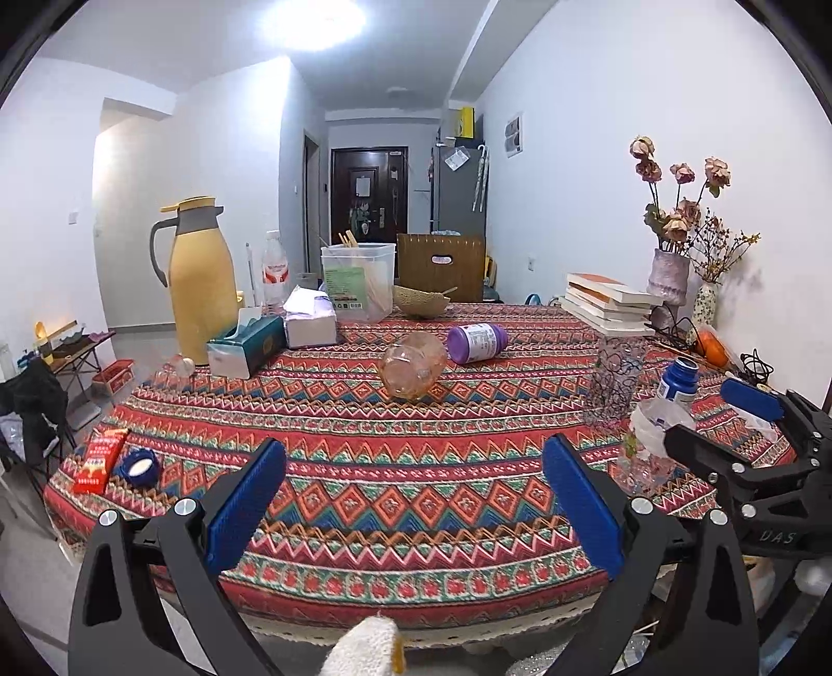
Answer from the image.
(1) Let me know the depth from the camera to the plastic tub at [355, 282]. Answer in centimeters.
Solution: ~69.4 centimeters
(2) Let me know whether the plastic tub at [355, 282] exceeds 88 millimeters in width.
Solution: Yes
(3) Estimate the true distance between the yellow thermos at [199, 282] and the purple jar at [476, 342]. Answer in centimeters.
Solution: ~49.3 centimeters
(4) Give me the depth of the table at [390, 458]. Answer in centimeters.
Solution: ~32.9 centimeters
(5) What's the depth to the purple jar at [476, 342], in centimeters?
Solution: ~51.5 centimeters
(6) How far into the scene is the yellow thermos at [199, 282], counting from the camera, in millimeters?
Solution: ~466 millimeters
